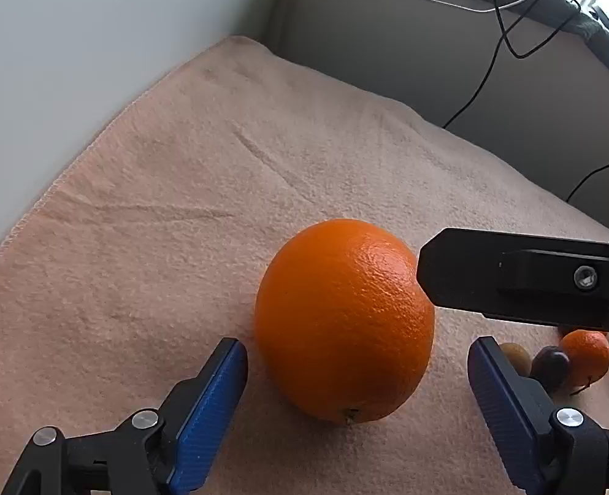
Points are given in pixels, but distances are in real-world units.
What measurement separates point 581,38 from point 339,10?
1.003 feet

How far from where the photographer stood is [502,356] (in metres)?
0.094

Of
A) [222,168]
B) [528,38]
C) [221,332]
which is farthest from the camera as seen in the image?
[528,38]

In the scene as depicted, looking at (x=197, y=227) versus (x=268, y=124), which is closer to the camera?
(x=197, y=227)

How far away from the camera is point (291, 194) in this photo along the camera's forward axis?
203mm

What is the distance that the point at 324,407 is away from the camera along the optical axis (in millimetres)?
108

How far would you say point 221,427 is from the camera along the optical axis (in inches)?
3.66

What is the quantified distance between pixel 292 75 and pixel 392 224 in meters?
0.160

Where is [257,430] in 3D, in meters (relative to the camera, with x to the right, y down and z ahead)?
(-0.018, 0.064, 0.122)

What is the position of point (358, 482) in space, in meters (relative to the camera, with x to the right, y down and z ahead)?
(0.017, 0.086, 0.118)

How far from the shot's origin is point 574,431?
0.192 ft

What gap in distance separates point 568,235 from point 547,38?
0.251 meters

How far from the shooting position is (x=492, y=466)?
0.133m

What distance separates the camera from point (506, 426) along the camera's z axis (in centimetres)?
7.6

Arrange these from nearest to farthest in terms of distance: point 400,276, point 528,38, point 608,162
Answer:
point 400,276
point 528,38
point 608,162

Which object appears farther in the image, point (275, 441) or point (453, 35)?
point (453, 35)

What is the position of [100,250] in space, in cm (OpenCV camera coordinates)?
(-8.7, 0.1, 14.3)

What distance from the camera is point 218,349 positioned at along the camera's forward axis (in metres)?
0.109

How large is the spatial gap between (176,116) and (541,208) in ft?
1.033

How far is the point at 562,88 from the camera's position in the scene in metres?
0.368

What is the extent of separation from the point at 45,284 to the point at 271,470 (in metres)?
0.110

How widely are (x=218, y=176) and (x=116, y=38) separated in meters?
0.092
